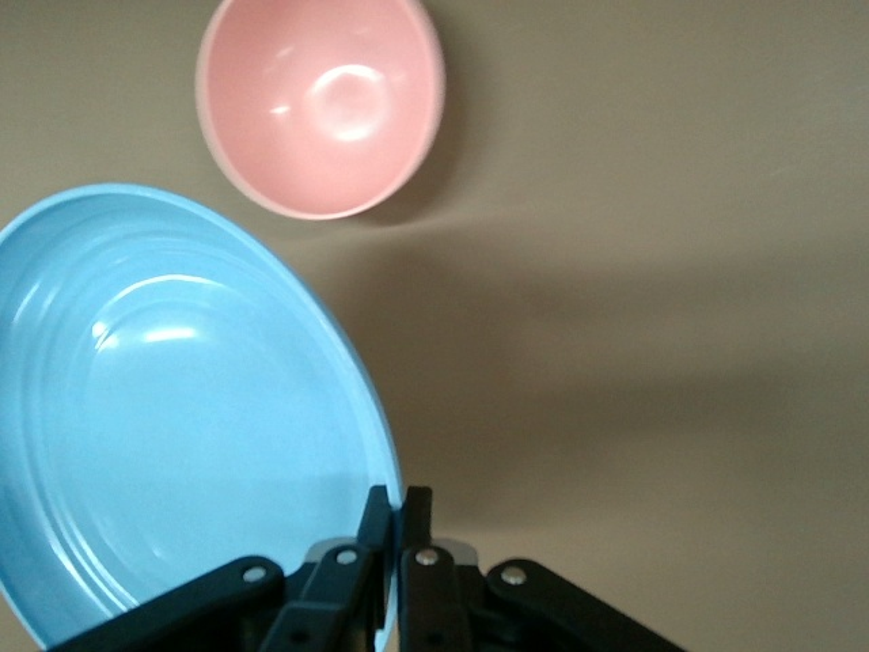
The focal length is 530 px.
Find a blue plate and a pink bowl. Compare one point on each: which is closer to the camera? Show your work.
Blue plate: at (192, 417), depth ~ 20.9 cm
Pink bowl: at (321, 91), depth ~ 32.4 cm
Compare the depths: 20.9 < 32.4
Closer to the camera: blue plate
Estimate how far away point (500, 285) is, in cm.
33.9
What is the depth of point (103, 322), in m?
0.21
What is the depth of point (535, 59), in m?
0.31
